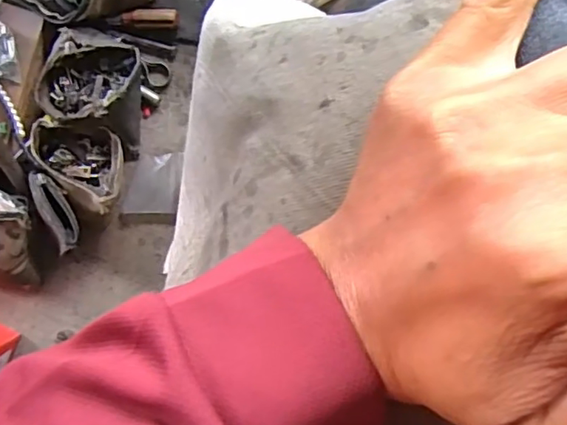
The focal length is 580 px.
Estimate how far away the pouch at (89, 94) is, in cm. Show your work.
Edge pixels: (37, 85), (140, 132)
True size ≈ 11.7 cm
Apparent size = √((140 - 37)² + (132 - 85)²) = 113 px
Distance = focal length · true size / apparent size = 580 · 11.7 / 113 = 60.1 cm
